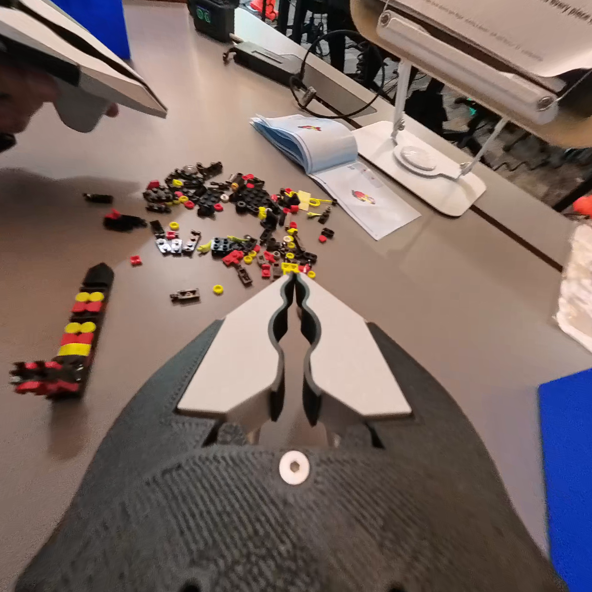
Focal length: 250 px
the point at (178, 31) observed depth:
49 cm
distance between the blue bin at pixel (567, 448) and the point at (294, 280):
25 cm
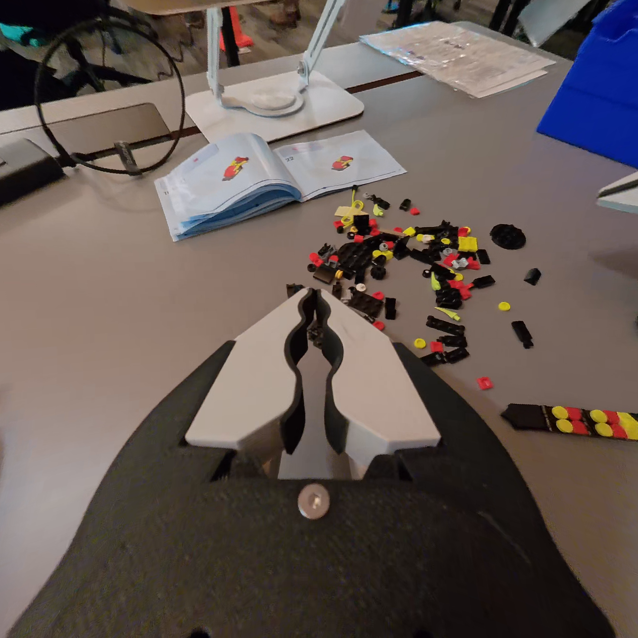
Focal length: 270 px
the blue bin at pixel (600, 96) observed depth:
30 cm
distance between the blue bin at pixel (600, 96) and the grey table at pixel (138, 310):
53 cm
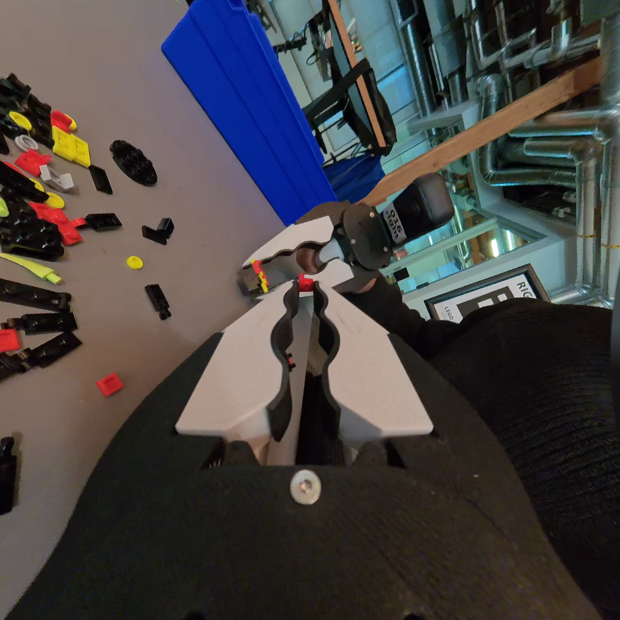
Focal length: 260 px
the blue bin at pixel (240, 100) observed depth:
33 cm
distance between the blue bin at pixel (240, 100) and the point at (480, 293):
82 cm
